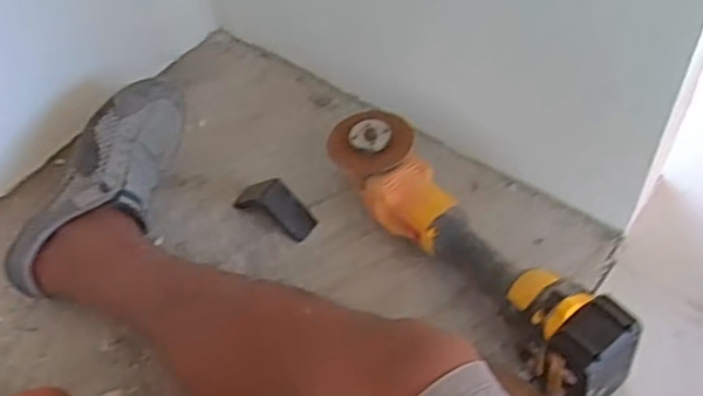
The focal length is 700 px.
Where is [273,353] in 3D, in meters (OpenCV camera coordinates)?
(-0.061, 0.122, 0.558)

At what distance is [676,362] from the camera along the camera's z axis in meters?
0.681

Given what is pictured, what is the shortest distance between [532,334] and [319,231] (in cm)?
28.5

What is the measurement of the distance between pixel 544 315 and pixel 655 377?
6.55 inches

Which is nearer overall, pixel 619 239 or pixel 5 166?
pixel 619 239

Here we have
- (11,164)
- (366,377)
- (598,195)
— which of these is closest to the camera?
(366,377)

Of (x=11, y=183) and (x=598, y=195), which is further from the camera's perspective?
(x=11, y=183)

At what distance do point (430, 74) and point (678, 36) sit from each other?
1.053ft

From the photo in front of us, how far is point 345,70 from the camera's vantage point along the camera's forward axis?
2.984 feet

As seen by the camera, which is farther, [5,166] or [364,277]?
[5,166]

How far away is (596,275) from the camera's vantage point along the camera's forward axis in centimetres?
75.2

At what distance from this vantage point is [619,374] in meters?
0.621

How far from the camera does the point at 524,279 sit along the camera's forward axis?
0.640 meters

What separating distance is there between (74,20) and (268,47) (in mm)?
232

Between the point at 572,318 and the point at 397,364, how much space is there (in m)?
0.186

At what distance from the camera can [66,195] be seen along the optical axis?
757 millimetres

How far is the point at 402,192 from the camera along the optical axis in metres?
0.732

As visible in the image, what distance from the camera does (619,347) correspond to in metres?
0.586

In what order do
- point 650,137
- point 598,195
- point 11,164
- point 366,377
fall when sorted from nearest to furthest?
point 366,377, point 650,137, point 598,195, point 11,164

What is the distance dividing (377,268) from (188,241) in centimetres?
22.2

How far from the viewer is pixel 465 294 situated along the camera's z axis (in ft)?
2.382

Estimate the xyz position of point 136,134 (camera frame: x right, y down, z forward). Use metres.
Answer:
(-0.230, -0.068, 0.792)

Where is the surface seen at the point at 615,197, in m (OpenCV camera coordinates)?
(0.285, -0.001, 0.738)
